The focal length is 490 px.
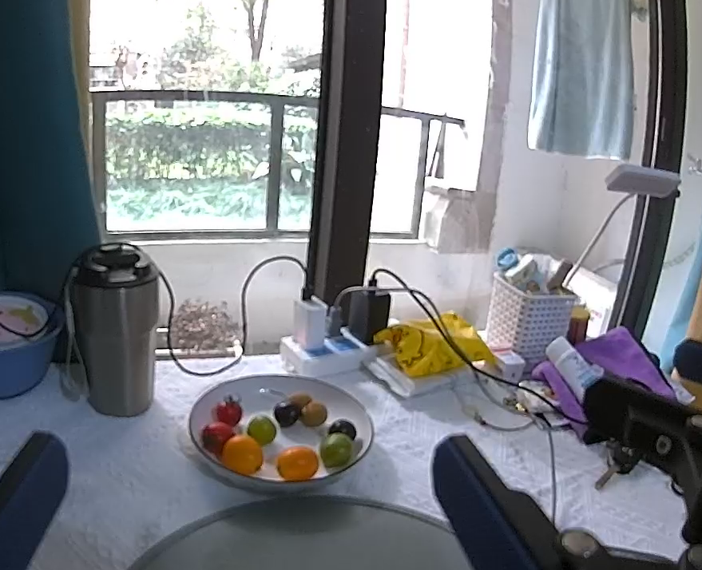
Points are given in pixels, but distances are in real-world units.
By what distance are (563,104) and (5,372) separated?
6.229 ft

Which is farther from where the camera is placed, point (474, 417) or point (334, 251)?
point (334, 251)

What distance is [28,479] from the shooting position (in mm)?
81

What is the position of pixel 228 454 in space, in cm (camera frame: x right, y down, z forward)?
(-10.2, 14.8, 39.6)

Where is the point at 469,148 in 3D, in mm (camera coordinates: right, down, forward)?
(598, -658, 2278)

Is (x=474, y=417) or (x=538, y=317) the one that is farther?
(x=538, y=317)

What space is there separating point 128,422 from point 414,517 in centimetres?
29.8

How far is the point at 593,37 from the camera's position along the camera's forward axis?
4.861 ft

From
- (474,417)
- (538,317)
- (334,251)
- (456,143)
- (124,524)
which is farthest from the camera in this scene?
(456,143)

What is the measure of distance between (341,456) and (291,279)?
174.7 centimetres

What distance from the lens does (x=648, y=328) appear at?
46.59 inches

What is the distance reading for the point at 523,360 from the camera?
2.094 feet

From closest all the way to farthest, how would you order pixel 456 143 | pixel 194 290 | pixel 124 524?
1. pixel 124 524
2. pixel 194 290
3. pixel 456 143

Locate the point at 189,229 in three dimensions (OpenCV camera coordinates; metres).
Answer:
(-0.692, -0.246, 2.027)

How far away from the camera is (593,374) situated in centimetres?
54.6

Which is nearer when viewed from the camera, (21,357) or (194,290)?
(21,357)

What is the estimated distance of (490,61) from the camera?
2023mm

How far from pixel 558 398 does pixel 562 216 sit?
6.646 ft

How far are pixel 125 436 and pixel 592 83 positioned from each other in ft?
5.995

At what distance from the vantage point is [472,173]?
90.81 inches

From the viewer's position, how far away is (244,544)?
12.94 inches

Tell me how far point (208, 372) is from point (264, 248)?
1541mm

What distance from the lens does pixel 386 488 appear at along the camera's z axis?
1.377 feet
